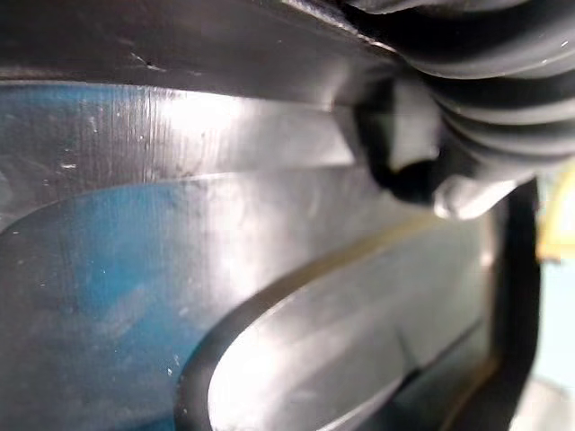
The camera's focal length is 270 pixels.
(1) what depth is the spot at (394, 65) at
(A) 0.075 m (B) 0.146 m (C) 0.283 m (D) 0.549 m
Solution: A
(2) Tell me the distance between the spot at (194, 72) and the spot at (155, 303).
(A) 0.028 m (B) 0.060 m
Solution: B
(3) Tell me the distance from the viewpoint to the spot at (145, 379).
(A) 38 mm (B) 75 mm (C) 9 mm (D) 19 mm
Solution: B
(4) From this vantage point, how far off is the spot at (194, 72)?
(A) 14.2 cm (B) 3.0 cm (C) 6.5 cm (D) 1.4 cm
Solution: C
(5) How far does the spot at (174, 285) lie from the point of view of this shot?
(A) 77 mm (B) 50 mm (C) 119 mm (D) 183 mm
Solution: A
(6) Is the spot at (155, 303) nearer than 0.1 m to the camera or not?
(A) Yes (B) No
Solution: A
